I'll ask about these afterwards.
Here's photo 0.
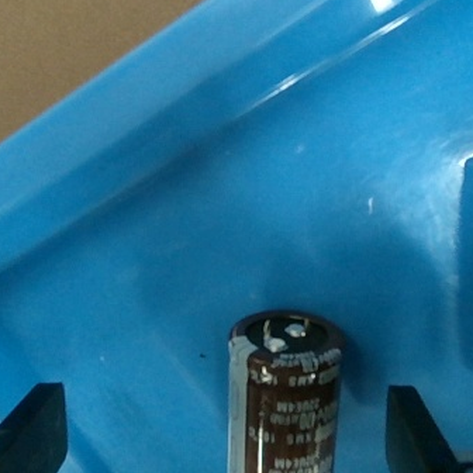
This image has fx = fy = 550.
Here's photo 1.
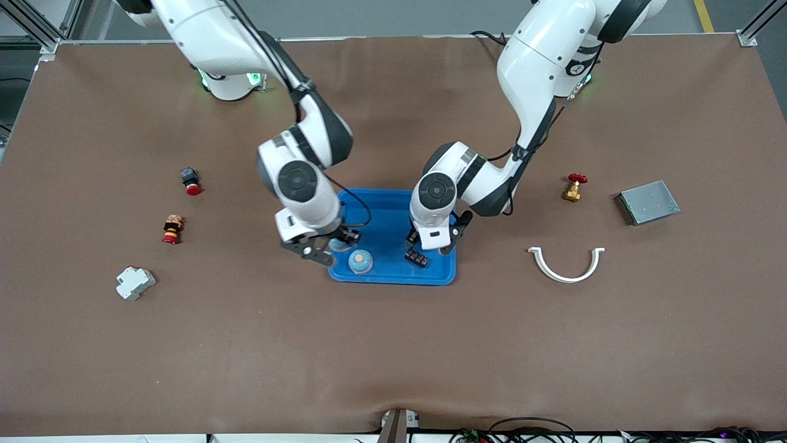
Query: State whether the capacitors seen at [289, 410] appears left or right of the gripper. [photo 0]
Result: right
